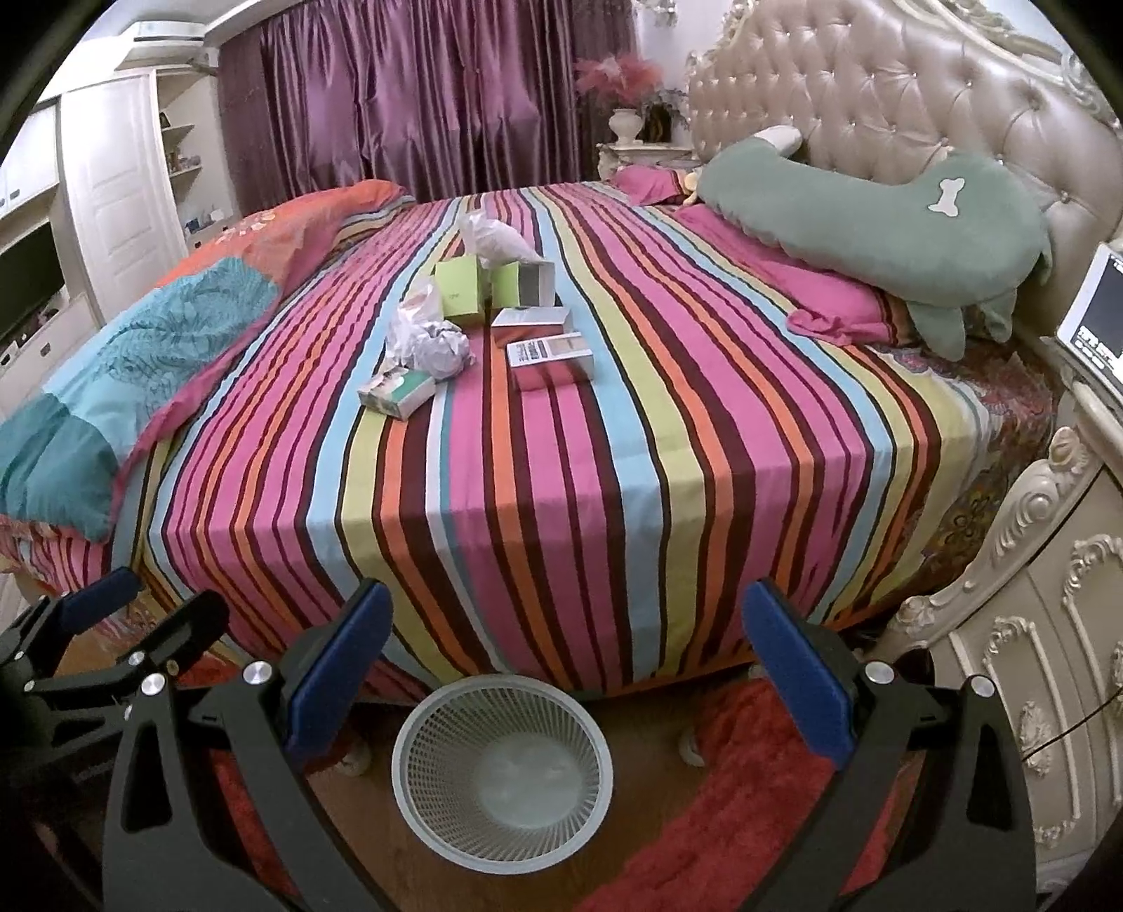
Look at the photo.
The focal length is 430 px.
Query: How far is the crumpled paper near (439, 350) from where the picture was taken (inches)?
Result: 15.8 inches
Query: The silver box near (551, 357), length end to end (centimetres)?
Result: 7.8 centimetres
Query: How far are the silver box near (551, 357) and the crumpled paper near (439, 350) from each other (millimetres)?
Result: 112 millimetres
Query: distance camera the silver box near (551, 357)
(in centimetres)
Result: 39.5 centimetres
